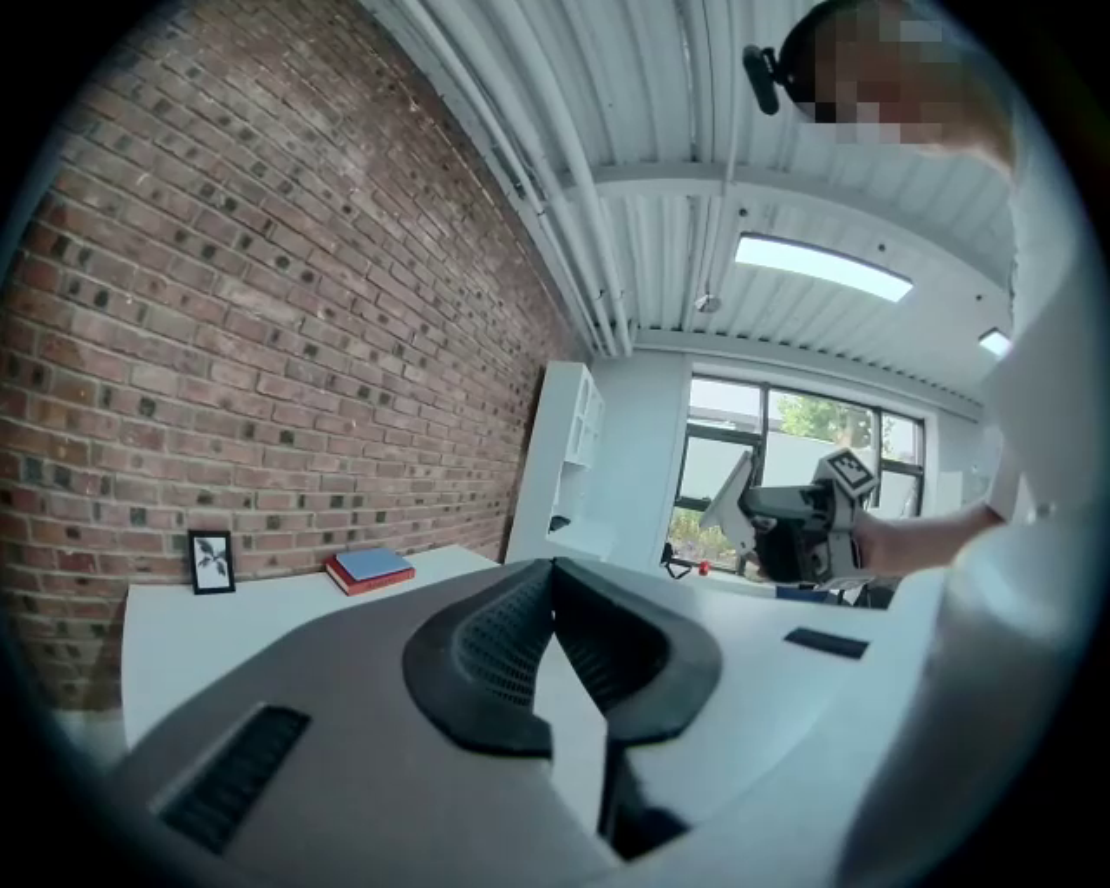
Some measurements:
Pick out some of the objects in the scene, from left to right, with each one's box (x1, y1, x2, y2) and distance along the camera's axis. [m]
- blue book: [336, 548, 413, 583]; 0.672 m
- white shelf cabinet: [508, 362, 612, 560]; 2.038 m

